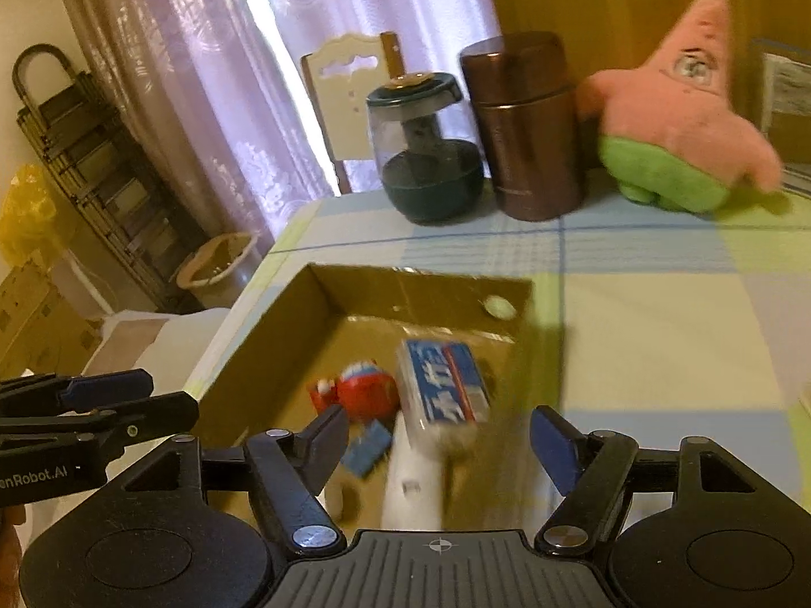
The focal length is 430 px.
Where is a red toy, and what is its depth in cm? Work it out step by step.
Position in the image: (366, 391)
Edges: (346, 368), (362, 421)
Size in pixels = √((362 - 346)² + (421 - 368)²) = 55 px
Actual size ≈ 4.1 cm
Distance = focal length · actual size / size in pixels = 430 · 4.1 / 55 = 32.1 cm
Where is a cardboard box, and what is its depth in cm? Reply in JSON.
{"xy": [337, 316], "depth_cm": 41.5}
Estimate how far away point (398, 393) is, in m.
0.31
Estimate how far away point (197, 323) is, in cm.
98.9
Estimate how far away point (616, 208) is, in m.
0.43
